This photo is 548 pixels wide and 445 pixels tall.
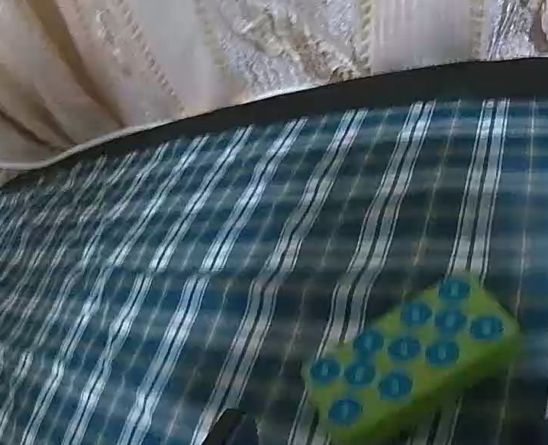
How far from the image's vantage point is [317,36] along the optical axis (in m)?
0.28

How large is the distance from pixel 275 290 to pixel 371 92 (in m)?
0.14

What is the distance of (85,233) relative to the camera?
1.007 ft

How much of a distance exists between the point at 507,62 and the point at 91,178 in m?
0.32

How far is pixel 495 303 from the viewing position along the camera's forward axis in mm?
121

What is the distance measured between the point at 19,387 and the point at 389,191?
226 mm

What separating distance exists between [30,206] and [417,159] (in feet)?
1.19

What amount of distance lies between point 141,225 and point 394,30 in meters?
0.18

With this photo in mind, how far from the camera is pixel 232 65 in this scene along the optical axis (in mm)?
313

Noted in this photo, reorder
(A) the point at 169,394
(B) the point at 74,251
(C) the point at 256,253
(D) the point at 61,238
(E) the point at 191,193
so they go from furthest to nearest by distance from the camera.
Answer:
(D) the point at 61,238 → (B) the point at 74,251 → (E) the point at 191,193 → (C) the point at 256,253 → (A) the point at 169,394

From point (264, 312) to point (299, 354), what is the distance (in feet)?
0.09

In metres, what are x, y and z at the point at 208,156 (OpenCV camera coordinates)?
(-0.042, -0.042, 0.296)

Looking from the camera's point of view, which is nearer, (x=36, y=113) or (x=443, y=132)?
(x=443, y=132)

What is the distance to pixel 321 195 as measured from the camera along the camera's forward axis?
215 mm

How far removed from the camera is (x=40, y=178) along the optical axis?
0.45m

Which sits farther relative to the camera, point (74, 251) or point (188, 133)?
point (188, 133)

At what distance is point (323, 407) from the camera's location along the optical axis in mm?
124

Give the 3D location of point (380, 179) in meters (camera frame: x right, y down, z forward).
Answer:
(0.047, -0.019, 0.204)

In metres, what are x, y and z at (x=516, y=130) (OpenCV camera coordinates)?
(0.107, -0.045, 0.191)

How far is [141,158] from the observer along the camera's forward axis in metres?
0.35

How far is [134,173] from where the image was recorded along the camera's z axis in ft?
1.10

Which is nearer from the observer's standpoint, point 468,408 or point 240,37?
point 468,408

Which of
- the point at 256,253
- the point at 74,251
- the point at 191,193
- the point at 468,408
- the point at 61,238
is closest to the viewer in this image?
the point at 468,408
